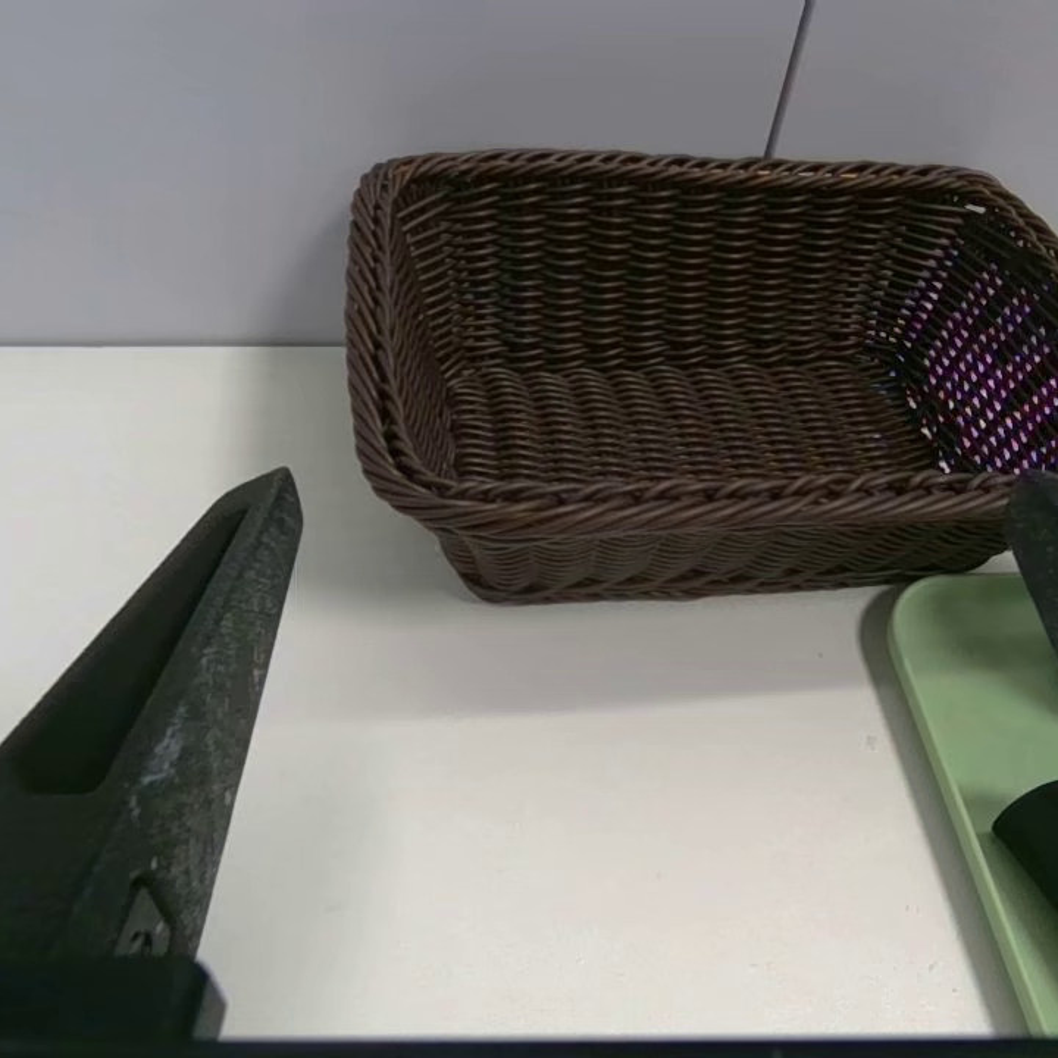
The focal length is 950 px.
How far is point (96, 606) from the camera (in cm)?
36.5
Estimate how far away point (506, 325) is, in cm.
44.6
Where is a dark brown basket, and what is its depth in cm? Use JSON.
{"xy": [754, 507], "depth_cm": 29.7}
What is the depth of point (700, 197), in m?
0.416
